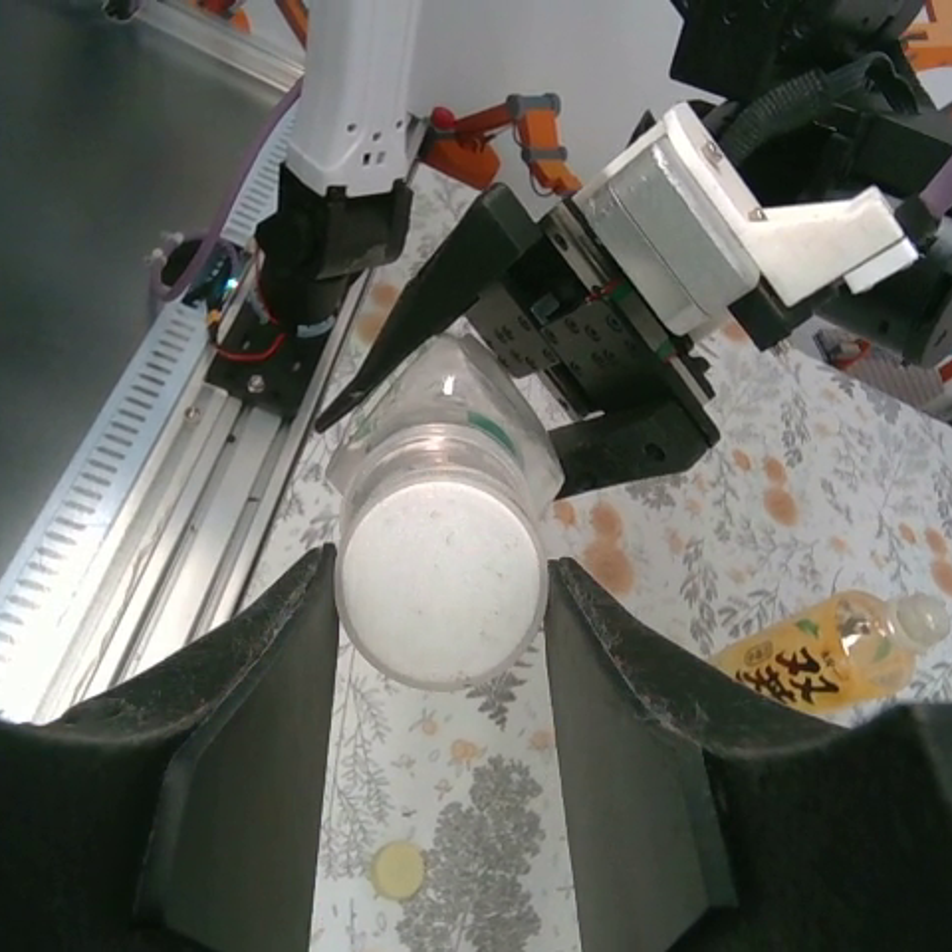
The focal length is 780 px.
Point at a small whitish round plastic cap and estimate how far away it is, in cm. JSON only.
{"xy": [443, 566], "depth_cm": 13.8}
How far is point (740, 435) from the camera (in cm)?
76.0
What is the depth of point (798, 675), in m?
0.460
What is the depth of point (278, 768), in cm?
9.4
